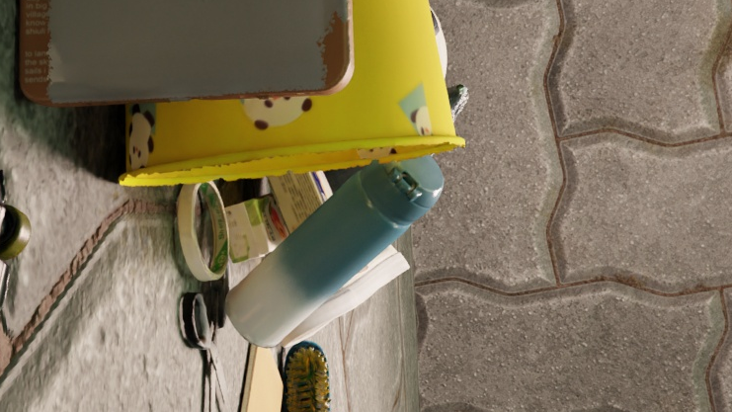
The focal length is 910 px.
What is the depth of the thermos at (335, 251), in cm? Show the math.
Edge pixels: (239, 333), (430, 156)
True span across the view: about 21.7 cm
Span in pixels = sqrt((430 - 239)^2 + (333 - 156)^2) = 260 px
Distance from the camera = focal length * true span / span in pixels = 910 * 21.7 / 260 = 76.0 cm
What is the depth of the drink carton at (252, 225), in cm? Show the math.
Edge pixels: (228, 248), (288, 231)
True span across the view: about 5.9 cm
Span in pixels = sqrt((288 - 228)^2 + (248 - 231)^2) = 62 px
Distance from the camera = focal length * true span / span in pixels = 910 * 5.9 / 62 = 86.6 cm
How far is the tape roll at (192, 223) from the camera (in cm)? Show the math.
Edge pixels: (198, 183), (210, 281)
True span across the view: about 8.2 cm
Span in pixels = sqrt((210 - 198)^2 + (281 - 183)^2) = 99 px
Distance from the camera = focal length * true span / span in pixels = 910 * 8.2 / 99 = 75.4 cm
